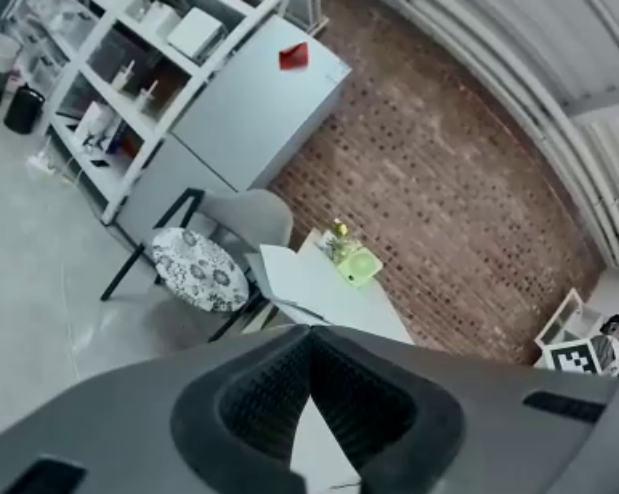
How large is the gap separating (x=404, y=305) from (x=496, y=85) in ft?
6.320

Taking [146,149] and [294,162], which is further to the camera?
[294,162]

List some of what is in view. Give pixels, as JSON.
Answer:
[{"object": "table", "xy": [345, 307]}]

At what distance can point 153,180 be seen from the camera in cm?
115.3

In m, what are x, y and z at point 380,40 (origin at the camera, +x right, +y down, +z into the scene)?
(0.582, -1.608, 1.459)

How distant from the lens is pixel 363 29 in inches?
56.66

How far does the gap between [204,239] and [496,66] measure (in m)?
2.270

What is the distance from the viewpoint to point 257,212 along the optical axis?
1152 millimetres

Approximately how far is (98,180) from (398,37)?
2396 millimetres

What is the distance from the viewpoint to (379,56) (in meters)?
1.494

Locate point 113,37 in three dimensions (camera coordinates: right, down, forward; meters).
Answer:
(-1.333, -1.334, 0.968)

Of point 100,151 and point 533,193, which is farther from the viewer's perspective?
point 533,193

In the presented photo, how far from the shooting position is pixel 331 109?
1497 mm

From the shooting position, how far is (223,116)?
1066mm

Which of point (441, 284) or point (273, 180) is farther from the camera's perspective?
point (441, 284)

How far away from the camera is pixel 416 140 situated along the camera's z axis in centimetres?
164.1

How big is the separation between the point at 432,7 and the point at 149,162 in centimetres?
219.9

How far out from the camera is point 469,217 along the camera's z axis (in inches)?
69.62
